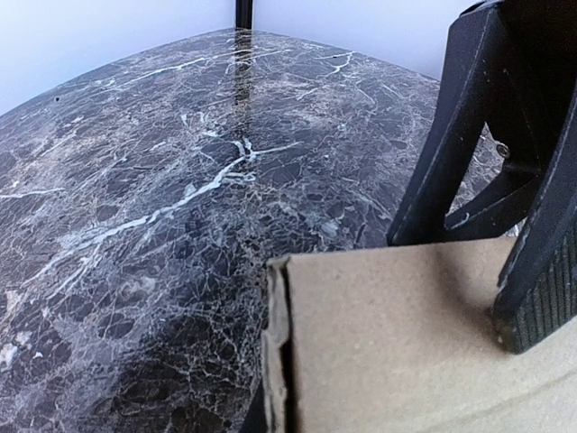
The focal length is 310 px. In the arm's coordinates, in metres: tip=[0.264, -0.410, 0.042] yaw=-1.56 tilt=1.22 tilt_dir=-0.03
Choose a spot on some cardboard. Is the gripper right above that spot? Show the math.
Cardboard: pixel (380, 343)
Spot straight below the gripper: (288, 381)
Gap right in the picture ≈ 0.007 m
Gap up in the picture ≈ -0.013 m, ignoring height (the point only appears above the landing spot because of the viewpoint)
Picture right, in the arm's axes = (cos(yaw), sin(yaw)) = (cos(-1.56), sin(-1.56)) = (0.011, -1.000)
Picture up, in the arm's axes = (-sin(yaw), cos(yaw)) = (1.000, 0.011)
Move = gap right × picture right + gap up × picture up = 0.007 × (0.011, -1.000) + (-0.013) × (1.000, 0.011) = (-0.013, -0.007) m
Target = tip + move = (0.264, -0.410) + (-0.013, -0.007) = (0.251, -0.417) m
Distance to move = √((-0.013)² + (-0.007)²) = 0.015 m
Lined up (within 0.02 m)? 0.015 < 0.02, so yes
